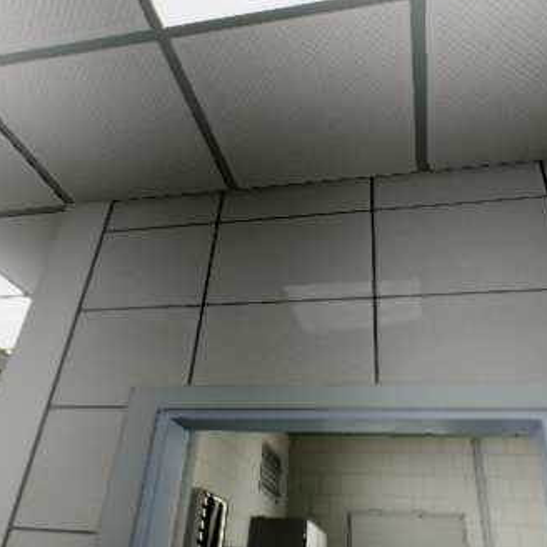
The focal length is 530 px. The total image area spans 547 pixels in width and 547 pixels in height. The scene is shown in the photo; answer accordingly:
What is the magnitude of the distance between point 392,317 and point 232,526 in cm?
346

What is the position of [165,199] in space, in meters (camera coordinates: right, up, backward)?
(-0.60, 0.43, -3.01)

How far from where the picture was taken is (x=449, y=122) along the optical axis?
92.7 inches

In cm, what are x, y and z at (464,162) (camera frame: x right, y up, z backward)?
(94, 55, -257)

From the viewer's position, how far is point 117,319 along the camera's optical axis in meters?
2.66

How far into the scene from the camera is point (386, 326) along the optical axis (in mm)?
2297

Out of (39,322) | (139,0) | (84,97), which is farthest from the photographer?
(39,322)

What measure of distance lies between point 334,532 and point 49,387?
5065mm

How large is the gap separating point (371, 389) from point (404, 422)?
18 centimetres

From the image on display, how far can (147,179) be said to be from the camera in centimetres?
288

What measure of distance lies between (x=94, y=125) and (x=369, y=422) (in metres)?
1.86

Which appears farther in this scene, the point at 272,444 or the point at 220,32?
the point at 272,444

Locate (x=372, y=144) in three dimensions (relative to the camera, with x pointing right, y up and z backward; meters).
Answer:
(0.48, 0.63, -2.51)

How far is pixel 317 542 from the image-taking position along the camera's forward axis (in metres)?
5.62

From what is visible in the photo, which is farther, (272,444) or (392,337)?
(272,444)

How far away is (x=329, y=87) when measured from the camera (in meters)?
2.24

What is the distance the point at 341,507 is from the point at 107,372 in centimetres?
502

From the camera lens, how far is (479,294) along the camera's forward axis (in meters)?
2.26

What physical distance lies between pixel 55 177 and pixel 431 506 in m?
5.66

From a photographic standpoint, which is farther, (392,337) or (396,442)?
(396,442)

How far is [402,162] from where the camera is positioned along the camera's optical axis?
2.60 m

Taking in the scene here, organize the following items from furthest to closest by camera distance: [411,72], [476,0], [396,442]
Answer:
1. [396,442]
2. [411,72]
3. [476,0]

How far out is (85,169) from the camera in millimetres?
2855
